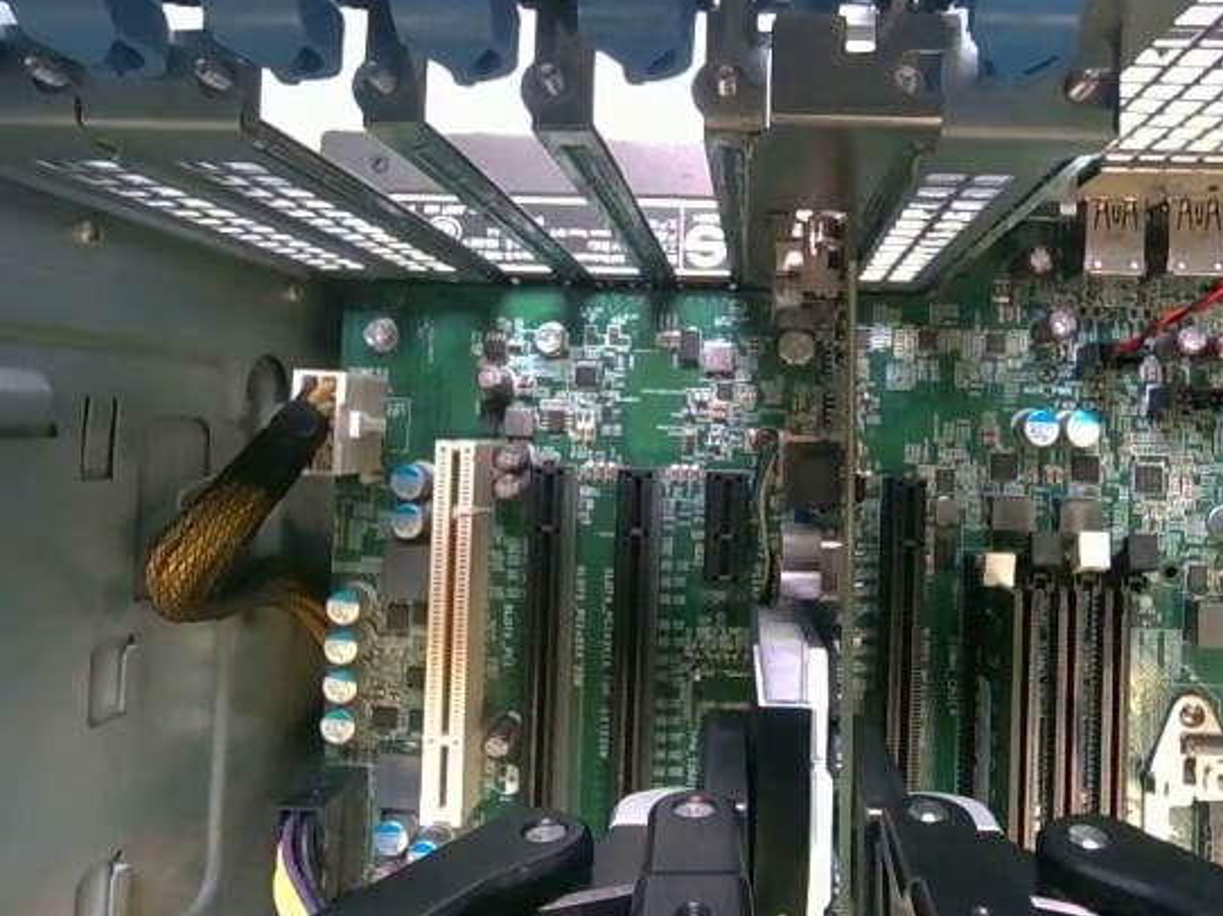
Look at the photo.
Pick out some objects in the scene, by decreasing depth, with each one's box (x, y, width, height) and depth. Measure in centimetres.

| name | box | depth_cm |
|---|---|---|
| silver capacitor | [476, 363, 41, 36] | 21.0 |
| black PCIe slot | [523, 465, 52, 343] | 21.0 |
| black PCIe slot | [609, 467, 52, 334] | 20.9 |
| silver capacitor | [325, 582, 52, 45] | 20.7 |
| black PCIe slot | [704, 472, 47, 110] | 20.4 |
| silver capacitor | [1029, 307, 50, 38] | 20.3 |
| black PCIe slot | [880, 476, 47, 309] | 20.3 |
| white PCI slot | [420, 440, 74, 388] | 20.0 |
| silver capacitor | [1153, 325, 56, 36] | 19.7 |

